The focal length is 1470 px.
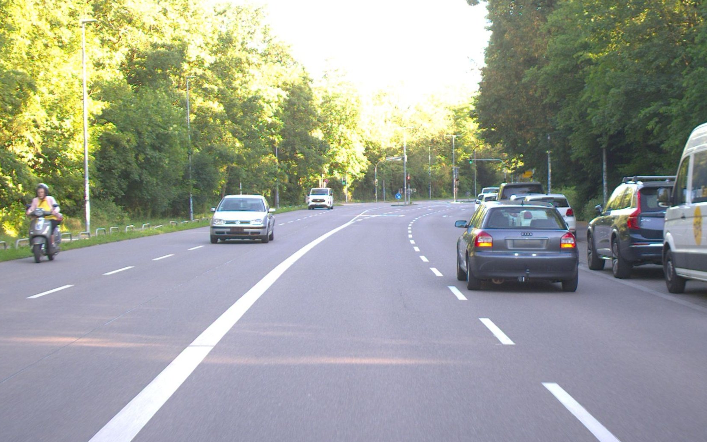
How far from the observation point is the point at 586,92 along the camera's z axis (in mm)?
56582

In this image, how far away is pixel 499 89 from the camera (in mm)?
68458

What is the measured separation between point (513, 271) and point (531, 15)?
167 ft

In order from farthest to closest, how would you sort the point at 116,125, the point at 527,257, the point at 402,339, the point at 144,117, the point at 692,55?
1. the point at 144,117
2. the point at 116,125
3. the point at 692,55
4. the point at 527,257
5. the point at 402,339

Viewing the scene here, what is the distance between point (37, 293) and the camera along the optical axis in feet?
69.5

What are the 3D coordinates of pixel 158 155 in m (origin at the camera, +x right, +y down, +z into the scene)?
(-9.97, -3.29, 75.09)

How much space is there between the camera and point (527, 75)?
67.3 metres

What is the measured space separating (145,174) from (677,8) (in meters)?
38.6

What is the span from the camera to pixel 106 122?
239ft

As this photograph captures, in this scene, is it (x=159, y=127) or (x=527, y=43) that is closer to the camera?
(x=527, y=43)

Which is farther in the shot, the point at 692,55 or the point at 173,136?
the point at 173,136

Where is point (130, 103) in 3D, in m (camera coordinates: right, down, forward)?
(-11.32, -5.92, 74.79)

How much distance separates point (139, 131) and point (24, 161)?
22.0 meters

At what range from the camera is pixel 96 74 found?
68141 millimetres

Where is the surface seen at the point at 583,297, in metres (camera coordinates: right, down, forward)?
(3.35, 1.11, 21.41)

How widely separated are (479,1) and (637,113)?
33.2 meters

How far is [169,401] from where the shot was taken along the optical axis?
10.5 metres

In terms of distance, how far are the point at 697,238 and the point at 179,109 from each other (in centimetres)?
5687

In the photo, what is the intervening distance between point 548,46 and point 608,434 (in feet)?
193

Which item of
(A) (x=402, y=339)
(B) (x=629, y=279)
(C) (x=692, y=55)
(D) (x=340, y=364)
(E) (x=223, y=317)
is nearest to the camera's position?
(D) (x=340, y=364)

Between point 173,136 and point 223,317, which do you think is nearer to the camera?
point 223,317

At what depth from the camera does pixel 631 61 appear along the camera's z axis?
144ft

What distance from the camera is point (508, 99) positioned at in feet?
240
